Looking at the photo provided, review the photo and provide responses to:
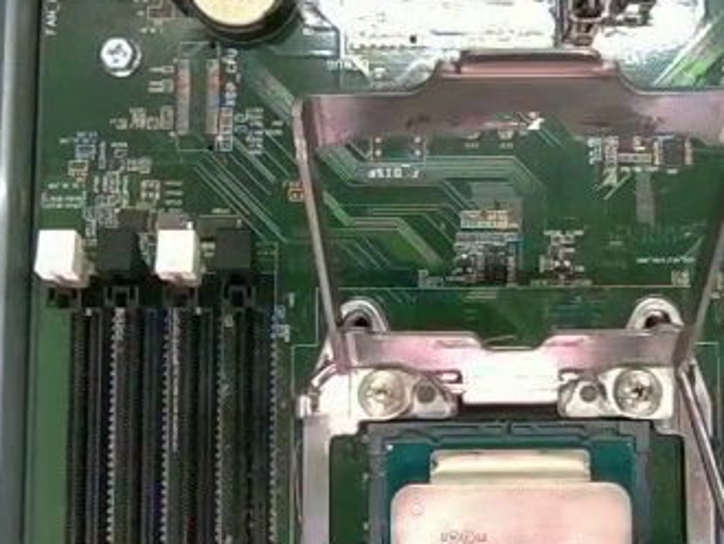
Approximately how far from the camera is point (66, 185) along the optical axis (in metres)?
0.173

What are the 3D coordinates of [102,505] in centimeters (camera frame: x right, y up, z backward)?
(-4.7, -4.3, -16.6)

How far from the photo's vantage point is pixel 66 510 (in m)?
0.166

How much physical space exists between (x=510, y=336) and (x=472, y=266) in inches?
0.59

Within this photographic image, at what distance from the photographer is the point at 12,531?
16.7cm

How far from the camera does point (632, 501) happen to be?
154 mm

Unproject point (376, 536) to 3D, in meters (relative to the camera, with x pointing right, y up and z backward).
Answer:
(0.003, -0.048, -0.159)

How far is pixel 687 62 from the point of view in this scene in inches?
6.34

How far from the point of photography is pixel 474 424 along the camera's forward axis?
15.8 centimetres

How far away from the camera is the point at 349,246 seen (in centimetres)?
16.6

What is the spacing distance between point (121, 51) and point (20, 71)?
0.75 inches

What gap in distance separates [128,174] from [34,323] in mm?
33

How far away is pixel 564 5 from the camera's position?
15.7 cm

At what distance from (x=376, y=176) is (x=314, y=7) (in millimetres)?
35

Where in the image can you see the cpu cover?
(527, 77)
